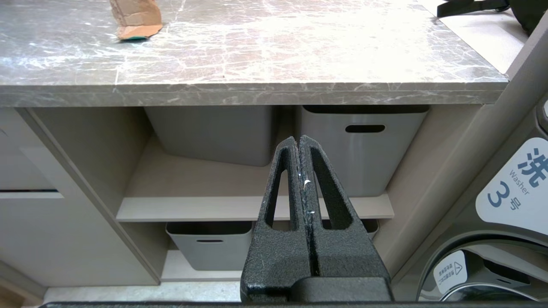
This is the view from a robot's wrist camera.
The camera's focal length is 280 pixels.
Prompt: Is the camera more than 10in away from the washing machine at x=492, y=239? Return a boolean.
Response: True

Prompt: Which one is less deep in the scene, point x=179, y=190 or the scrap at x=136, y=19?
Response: scrap at x=136, y=19

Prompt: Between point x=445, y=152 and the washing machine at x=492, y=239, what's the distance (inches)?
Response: 6.5

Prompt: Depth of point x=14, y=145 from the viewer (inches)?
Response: 19.4

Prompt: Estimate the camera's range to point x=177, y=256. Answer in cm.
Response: 104.5

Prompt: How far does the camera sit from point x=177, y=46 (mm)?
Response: 446

